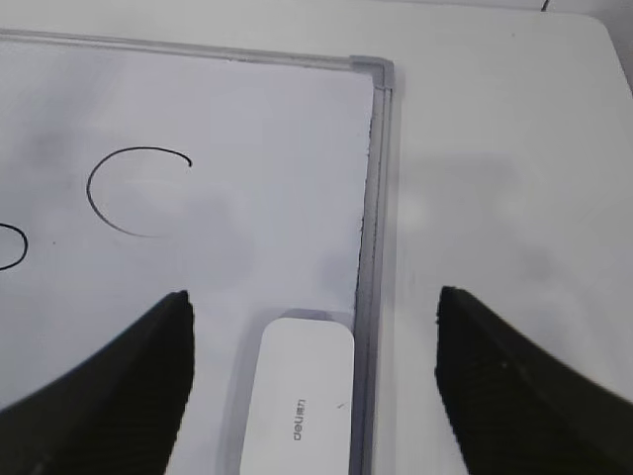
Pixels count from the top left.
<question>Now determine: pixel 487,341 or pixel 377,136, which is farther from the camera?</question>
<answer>Pixel 377,136 is the farther one.</answer>
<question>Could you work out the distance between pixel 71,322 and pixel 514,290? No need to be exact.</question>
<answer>About 13 inches.</answer>
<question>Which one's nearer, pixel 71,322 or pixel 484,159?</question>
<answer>Pixel 71,322.</answer>
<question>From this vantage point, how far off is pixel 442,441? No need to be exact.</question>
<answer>It's about 13 inches away.</answer>
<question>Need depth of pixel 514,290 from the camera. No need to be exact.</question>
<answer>It's roughly 15 inches from the lens.</answer>
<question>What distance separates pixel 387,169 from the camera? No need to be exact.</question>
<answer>Approximately 17 inches.</answer>
